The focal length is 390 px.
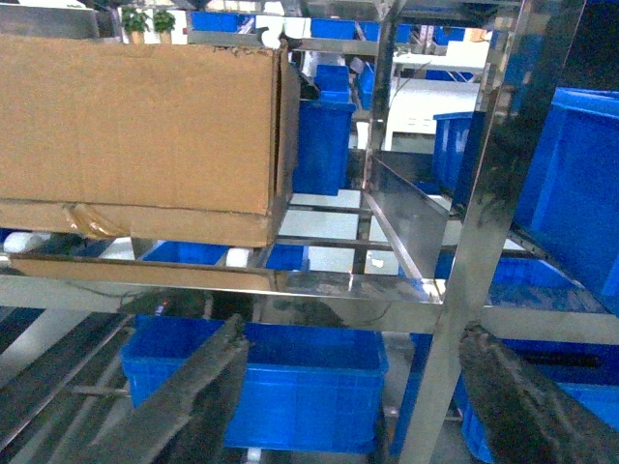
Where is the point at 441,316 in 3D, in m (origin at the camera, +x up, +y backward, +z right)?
(-0.068, -0.348, 0.114)

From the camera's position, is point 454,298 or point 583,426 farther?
point 454,298

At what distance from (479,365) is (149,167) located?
36.5 cm

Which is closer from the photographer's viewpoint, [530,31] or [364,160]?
[530,31]

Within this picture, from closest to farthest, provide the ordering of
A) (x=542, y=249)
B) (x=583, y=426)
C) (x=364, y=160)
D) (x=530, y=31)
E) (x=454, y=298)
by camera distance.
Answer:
1. (x=583, y=426)
2. (x=530, y=31)
3. (x=454, y=298)
4. (x=542, y=249)
5. (x=364, y=160)

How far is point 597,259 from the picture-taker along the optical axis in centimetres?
36.8

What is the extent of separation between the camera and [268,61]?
0.357 meters

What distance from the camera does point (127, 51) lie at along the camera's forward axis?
34.8cm

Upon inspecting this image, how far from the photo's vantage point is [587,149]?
0.382 m

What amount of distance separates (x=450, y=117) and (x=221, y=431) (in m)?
0.905

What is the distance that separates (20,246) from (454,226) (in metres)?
0.423

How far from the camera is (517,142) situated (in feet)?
0.916

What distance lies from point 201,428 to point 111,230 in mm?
378

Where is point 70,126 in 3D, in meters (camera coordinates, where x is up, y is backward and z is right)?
(0.108, -0.363, -0.229)

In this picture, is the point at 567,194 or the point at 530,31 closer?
the point at 530,31

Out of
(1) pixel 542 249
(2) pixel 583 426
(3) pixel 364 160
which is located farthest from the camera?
(3) pixel 364 160

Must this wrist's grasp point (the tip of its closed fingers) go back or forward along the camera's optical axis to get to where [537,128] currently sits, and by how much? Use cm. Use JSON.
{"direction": "forward", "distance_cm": 17.4}

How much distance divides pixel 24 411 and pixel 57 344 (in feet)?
0.585

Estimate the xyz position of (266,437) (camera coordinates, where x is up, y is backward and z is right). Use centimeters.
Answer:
(-33.5, -65.9, -8.1)

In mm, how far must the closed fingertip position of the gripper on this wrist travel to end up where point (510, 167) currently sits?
243

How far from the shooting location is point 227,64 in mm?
354

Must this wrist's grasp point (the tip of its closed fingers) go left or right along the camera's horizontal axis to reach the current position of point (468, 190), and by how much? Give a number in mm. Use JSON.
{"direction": "right", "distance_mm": 113}

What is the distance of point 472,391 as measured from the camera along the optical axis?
3.60 inches

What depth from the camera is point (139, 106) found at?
0.361 m

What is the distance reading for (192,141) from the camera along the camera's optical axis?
0.372 meters

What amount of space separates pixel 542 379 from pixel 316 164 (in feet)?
2.287

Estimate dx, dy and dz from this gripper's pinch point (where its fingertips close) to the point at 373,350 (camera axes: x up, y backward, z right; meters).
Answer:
(-0.178, -0.610, 0.100)
